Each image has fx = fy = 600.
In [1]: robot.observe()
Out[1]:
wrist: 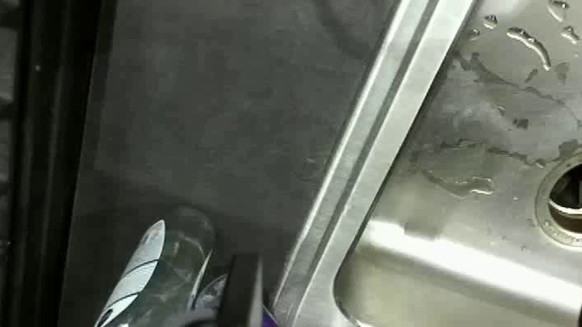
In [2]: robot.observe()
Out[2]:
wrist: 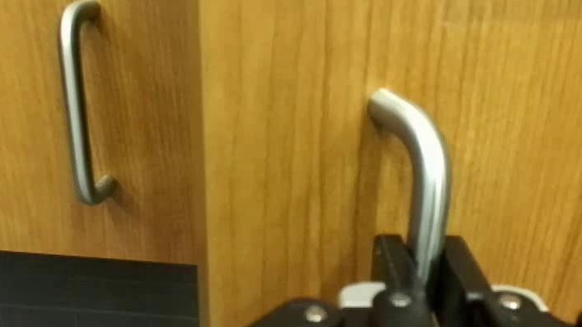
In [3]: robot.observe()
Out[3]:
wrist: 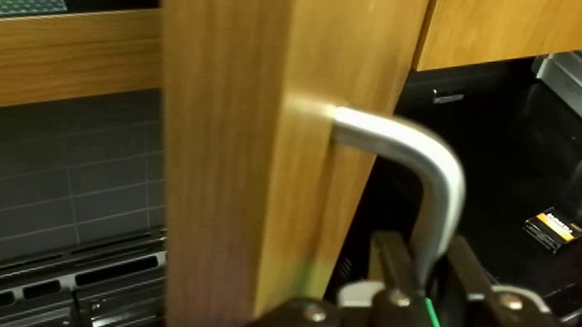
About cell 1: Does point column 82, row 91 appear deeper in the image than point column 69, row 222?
No.
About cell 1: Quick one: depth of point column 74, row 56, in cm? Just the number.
40.2
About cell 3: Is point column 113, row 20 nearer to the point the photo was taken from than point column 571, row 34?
Yes.
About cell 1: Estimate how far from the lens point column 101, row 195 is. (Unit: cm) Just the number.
49.8
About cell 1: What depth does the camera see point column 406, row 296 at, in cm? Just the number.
54.6
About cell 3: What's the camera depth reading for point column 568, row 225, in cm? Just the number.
71.9
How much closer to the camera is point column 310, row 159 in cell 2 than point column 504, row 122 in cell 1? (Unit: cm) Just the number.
31.3
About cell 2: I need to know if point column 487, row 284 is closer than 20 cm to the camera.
Yes.
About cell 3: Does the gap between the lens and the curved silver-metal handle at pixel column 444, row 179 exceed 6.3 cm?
Yes.
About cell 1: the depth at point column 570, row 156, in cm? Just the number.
50.8
